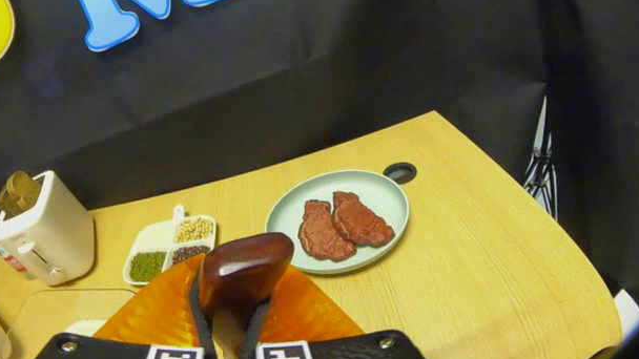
Q: Work out how far pixel [22, 303] is from the camera's viewpoint. Reply in plain English.
A: 17.0 inches.
Q: Who's farther from the camera here, pixel [317, 342] or pixel [416, 42]? Reply in plain English.
A: Probably pixel [416, 42].
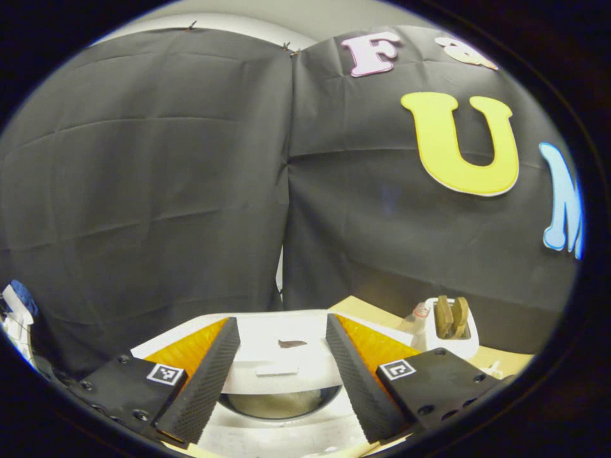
Q: Work out how far pixel [168, 318] is from the camera's viewpoint. Reply in plain English.
A: 19.2 inches.
Q: Who's farther from the camera here, pixel [312, 194] or pixel [428, 277]? Reply in plain English.
A: Probably pixel [312, 194].
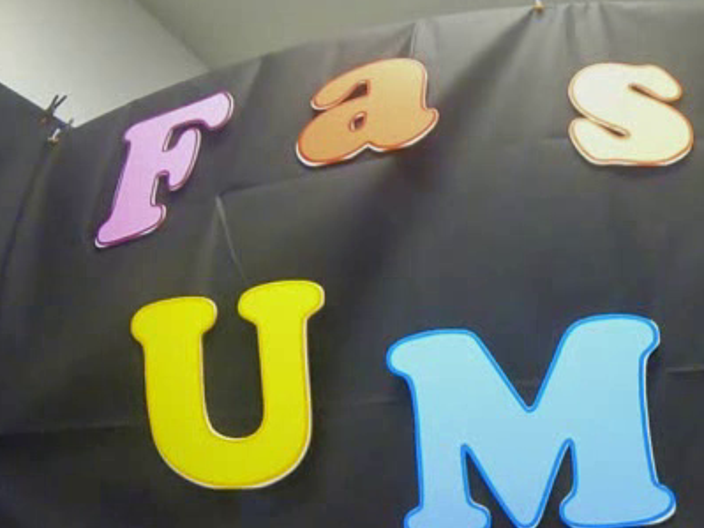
Q: Work out how far pixel [659, 57] is from the camera's viewpoint. Reply in plain English.
A: 32.9 inches.
Q: Who's farther from the camera here, pixel [644, 158] or pixel [260, 82]? Reply in plain English.
A: Probably pixel [260, 82].
